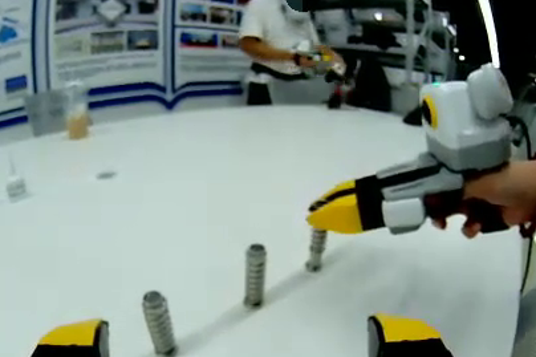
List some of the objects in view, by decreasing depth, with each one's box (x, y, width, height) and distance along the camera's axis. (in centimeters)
- small white bottle: [5, 155, 23, 47], 35.7 cm
- metal spring: [305, 228, 23, 44], 24.9 cm
- metal spring: [244, 244, 23, 64], 19.4 cm
- metal spring: [143, 291, 33, 66], 14.8 cm

